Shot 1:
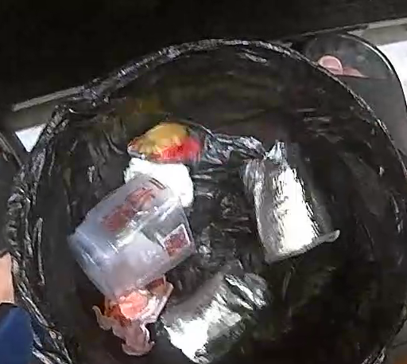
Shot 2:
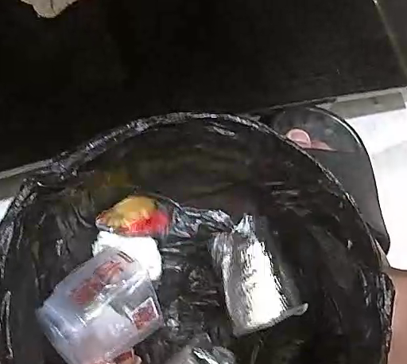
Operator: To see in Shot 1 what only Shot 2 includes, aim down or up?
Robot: up
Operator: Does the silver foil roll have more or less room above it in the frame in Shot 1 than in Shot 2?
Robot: less
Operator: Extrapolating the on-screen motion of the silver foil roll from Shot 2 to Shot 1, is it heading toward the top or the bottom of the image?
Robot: the top
